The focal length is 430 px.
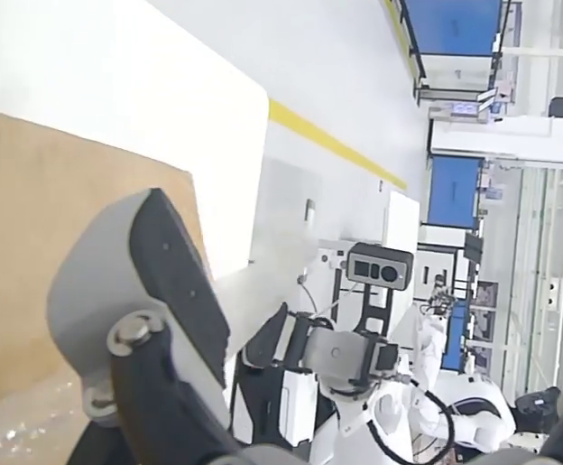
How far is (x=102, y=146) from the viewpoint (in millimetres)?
237

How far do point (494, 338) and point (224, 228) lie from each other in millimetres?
6927

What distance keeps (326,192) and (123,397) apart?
2886 mm

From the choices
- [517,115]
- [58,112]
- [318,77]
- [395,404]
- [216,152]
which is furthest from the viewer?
[517,115]

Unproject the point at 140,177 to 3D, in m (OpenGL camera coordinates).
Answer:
(-0.077, 0.031, -0.259)

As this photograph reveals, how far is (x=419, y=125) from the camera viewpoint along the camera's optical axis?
587.2 cm

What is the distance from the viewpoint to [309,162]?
2.59 meters

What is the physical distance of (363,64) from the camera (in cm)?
331.7

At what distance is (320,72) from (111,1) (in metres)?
2.34

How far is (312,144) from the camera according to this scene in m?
2.61

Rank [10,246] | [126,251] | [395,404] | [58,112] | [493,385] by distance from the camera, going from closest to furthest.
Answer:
[126,251], [10,246], [58,112], [395,404], [493,385]

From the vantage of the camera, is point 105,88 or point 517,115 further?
point 517,115

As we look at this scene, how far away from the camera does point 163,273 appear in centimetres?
9.9

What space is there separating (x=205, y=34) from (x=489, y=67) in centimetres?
434.5

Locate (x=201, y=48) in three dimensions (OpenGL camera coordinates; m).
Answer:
(-0.099, 0.228, -0.550)

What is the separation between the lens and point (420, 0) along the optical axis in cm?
372.2

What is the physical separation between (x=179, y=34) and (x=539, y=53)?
597.0cm

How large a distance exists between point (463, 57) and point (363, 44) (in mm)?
2124

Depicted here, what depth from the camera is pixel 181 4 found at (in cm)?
146.1

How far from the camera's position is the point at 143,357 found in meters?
0.08

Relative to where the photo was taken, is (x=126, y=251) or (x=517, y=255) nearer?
(x=126, y=251)

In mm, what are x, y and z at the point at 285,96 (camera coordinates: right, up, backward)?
(18, 700, -2224)

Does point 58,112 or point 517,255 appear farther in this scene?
point 517,255
